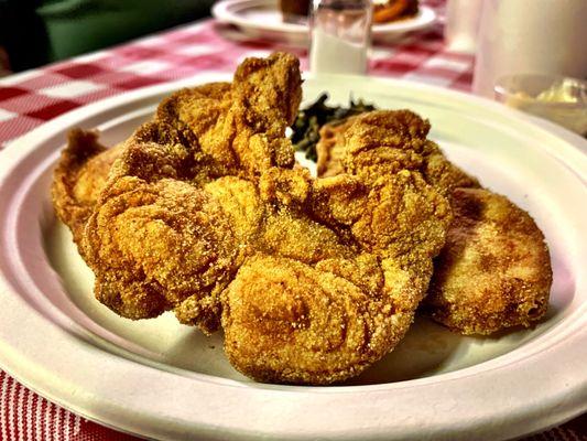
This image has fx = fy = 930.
the green vegetable depth from viewpoint (m): 0.44
